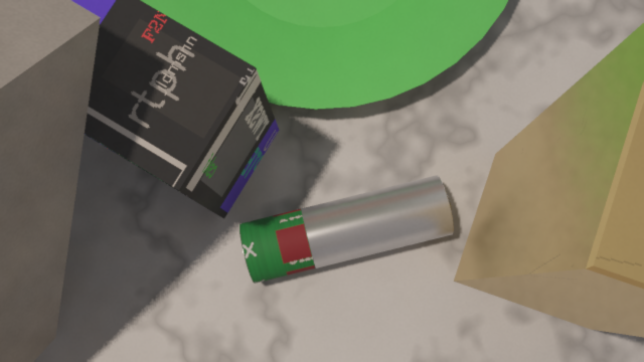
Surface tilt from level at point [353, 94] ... 13°
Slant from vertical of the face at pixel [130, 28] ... 90°
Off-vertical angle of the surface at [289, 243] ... 84°
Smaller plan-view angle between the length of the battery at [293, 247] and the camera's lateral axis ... 14°
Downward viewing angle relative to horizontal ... 82°
